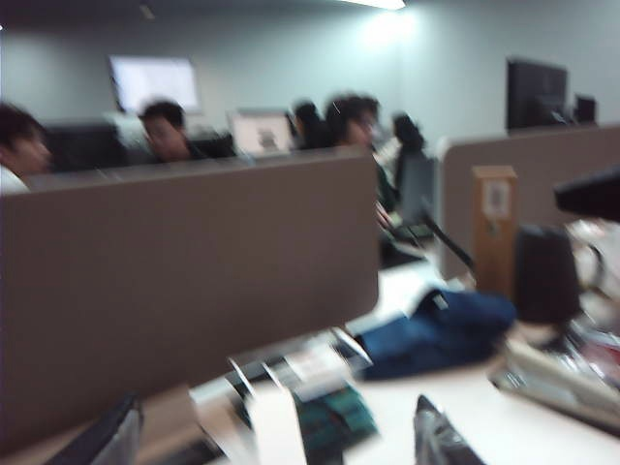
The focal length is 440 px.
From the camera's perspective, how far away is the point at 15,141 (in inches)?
65.61

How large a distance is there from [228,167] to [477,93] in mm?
4513

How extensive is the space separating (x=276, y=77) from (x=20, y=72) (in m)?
2.395

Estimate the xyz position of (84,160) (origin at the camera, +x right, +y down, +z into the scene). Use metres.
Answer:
(-1.942, -0.611, 3.679)

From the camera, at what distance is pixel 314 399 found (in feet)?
1.894

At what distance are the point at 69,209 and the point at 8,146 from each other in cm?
146.1

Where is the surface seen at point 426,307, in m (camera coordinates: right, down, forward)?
(0.188, 0.128, 0.765)

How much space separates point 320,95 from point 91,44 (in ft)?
7.576

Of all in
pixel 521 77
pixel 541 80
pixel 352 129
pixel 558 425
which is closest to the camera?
pixel 558 425

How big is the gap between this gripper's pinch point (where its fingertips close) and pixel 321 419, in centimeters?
50.2

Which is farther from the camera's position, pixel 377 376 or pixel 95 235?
pixel 377 376

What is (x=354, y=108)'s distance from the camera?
2.017m

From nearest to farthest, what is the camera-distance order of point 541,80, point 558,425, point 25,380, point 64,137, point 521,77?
point 25,380, point 558,425, point 521,77, point 541,80, point 64,137

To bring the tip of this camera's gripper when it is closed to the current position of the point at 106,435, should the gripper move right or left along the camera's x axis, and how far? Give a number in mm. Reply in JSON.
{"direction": "left", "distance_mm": 30}

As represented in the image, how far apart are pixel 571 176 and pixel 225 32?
4.237 m

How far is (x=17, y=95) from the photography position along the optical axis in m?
3.748

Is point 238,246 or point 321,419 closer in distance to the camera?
point 321,419

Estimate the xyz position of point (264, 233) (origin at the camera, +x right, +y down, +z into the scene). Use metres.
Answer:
(-0.084, 0.000, 0.694)

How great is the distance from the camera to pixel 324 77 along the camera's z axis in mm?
5003

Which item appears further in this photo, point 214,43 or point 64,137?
point 214,43

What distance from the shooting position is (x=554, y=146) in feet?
3.531

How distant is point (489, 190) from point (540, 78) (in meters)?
1.296

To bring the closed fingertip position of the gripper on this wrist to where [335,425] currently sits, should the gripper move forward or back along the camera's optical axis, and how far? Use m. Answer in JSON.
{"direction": "forward", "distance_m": 0.458}

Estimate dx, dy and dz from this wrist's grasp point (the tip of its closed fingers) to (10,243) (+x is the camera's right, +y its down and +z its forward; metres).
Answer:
(-0.334, -0.027, 0.397)

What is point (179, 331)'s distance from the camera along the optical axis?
633 millimetres

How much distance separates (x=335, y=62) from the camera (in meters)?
5.028

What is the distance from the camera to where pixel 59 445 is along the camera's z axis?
1.729 feet
